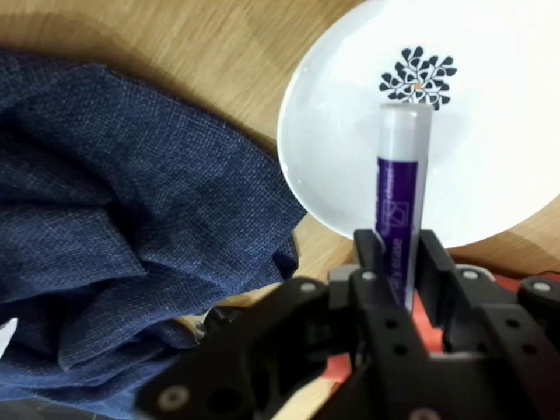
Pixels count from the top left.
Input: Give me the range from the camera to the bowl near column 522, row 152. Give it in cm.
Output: Approximately 23.2 centimeters.
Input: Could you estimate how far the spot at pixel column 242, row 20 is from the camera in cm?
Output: 22.9 centimeters, roughly.
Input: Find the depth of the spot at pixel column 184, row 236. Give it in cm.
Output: It's 30.9 centimeters away.
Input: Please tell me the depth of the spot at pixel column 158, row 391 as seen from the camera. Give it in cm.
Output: Roughly 8.5 centimeters from the viewpoint.
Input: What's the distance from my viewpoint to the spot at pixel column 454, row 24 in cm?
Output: It's roughly 20.6 centimeters from the lens.
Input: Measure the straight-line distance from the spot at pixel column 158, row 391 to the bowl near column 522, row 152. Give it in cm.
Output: approx 22.8 centimeters
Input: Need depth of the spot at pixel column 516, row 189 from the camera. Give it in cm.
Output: Looks like 23.8 centimeters.
